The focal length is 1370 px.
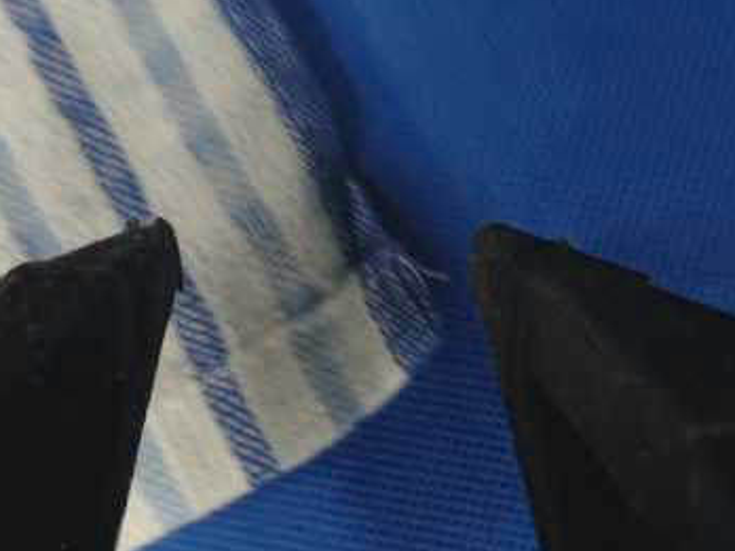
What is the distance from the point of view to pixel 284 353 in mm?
182

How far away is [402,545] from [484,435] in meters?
0.018

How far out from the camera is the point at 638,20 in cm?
18.2

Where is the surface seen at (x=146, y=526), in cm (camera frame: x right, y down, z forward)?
(-2.9, 3.3, 18.0)

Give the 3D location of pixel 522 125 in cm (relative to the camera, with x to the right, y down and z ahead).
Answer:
(2.1, -2.0, 18.2)

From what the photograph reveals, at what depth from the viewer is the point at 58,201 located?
0.185 m

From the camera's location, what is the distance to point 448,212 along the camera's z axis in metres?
0.182

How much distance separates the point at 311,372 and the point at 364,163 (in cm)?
2.9

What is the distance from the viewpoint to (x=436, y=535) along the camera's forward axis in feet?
0.591

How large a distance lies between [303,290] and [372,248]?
1.1 centimetres

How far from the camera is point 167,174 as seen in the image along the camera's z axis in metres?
0.184

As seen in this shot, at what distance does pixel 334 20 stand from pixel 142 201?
0.036 meters

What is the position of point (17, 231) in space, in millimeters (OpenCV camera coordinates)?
(-47, -6, 184)

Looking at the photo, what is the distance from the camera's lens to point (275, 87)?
7.29 inches

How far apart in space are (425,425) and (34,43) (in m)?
0.074

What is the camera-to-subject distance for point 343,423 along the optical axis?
181mm

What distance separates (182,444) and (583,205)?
2.41 inches

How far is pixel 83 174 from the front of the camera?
0.185m
